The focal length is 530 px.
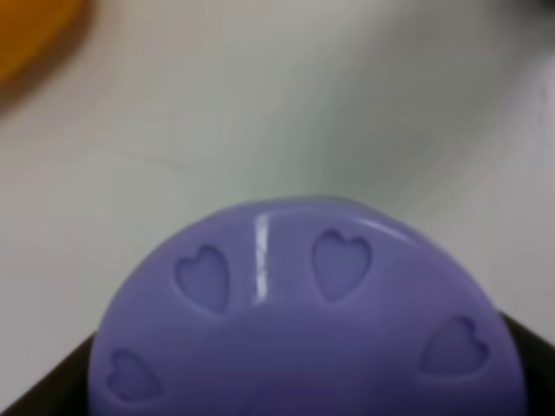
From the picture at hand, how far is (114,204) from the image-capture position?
0.685 ft

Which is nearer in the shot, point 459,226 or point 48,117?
point 459,226

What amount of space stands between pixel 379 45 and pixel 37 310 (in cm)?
17.0

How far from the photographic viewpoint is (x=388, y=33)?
0.177 meters

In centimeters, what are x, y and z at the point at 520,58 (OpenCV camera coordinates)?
(7.6, -4.6, 16.6)

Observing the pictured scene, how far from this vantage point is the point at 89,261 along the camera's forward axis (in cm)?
21.2

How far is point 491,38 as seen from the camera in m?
0.168

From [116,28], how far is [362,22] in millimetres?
95

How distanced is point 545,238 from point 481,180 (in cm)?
2.6

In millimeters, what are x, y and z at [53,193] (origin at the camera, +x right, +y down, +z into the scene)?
(-91, -5, 216)

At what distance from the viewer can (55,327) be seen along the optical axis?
217 millimetres

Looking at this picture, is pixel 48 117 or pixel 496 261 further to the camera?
pixel 48 117

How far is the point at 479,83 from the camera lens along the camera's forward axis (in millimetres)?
170

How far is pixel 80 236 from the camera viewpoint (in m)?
0.213

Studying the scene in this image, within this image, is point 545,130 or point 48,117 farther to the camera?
point 48,117

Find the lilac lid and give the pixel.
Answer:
(304, 321)

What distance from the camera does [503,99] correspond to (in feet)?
0.553

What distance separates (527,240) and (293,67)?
9.7cm
